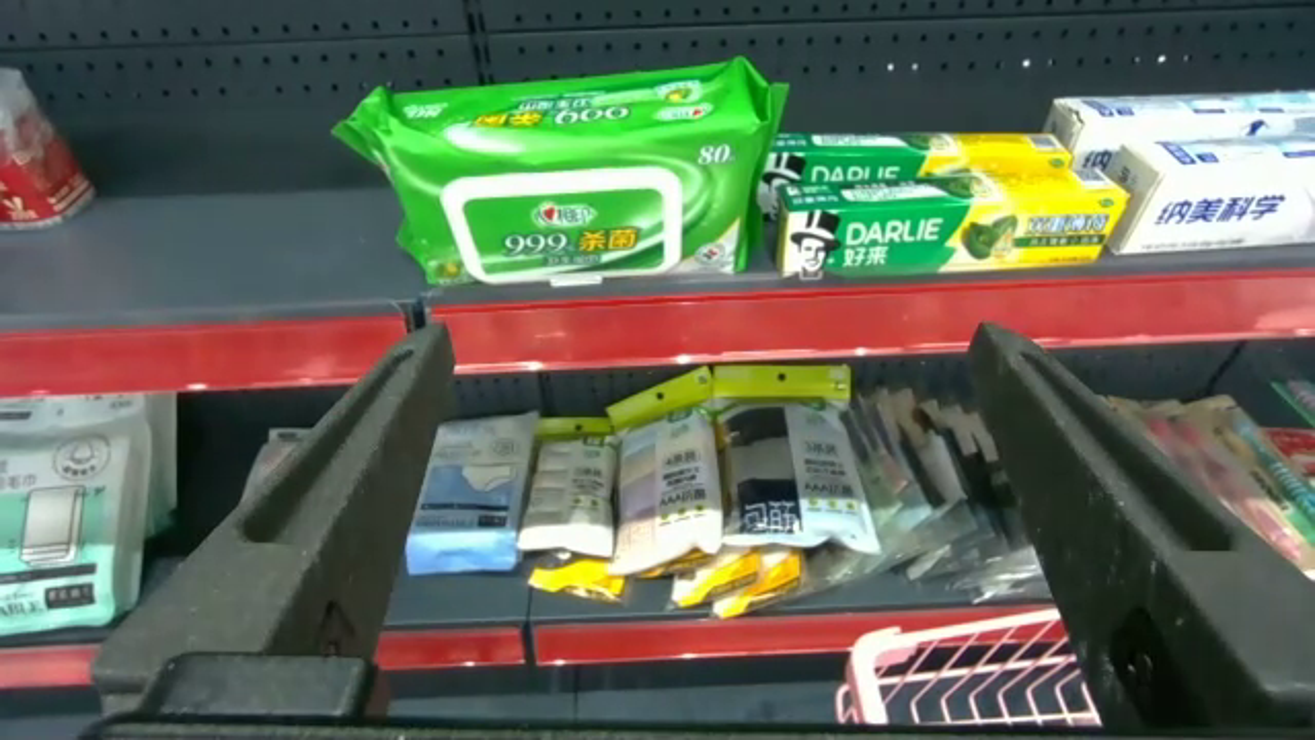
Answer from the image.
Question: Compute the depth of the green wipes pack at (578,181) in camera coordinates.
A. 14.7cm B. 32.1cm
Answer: B.

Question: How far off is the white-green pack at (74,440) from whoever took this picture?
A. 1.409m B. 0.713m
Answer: B.

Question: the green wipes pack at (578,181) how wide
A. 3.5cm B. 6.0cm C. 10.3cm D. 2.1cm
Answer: C.

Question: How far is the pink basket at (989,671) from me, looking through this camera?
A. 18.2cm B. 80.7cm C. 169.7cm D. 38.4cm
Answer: B.

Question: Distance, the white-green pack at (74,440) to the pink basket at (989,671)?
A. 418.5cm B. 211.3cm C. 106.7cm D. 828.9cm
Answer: C.

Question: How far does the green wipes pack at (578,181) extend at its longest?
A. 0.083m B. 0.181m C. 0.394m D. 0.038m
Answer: B.

